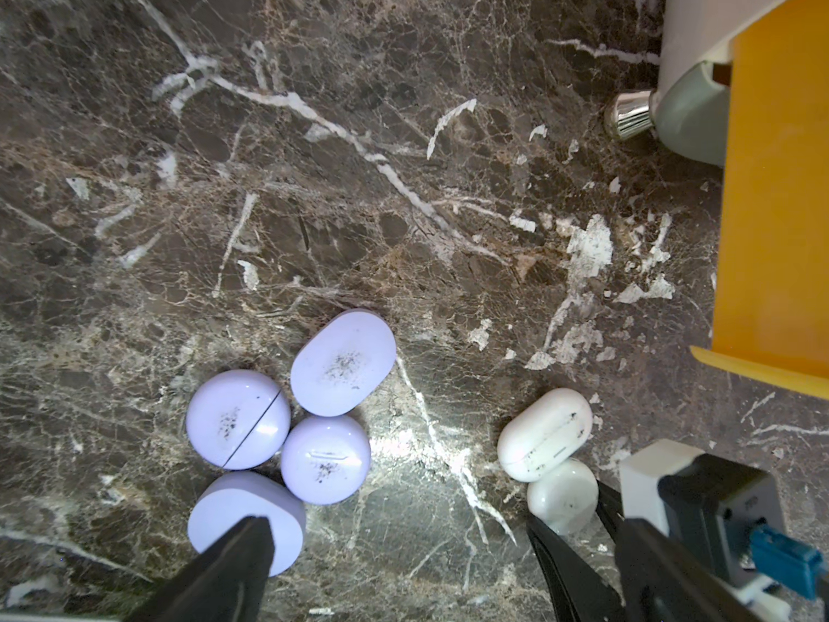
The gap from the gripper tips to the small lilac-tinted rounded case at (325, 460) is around 0.124 metres.
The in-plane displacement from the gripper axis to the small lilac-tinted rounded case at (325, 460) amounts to 0.064 metres left and 0.062 metres down.
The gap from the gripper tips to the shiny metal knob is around 0.229 metres.
